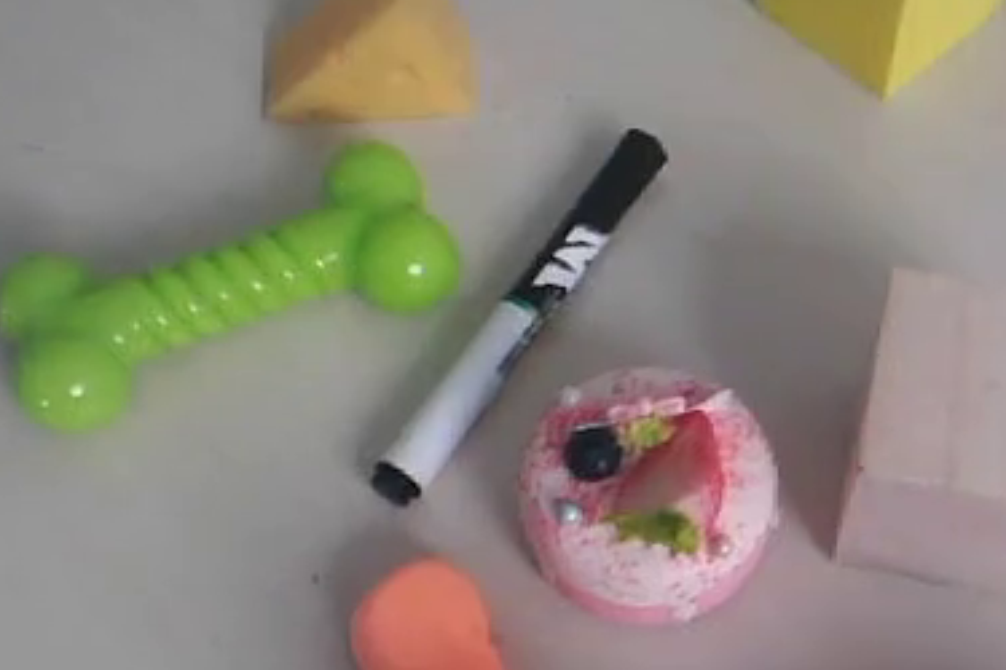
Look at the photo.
- Not the length, the width: how wide is the pink toy cake?
[A] 7 cm
[B] 3 cm
- [A]
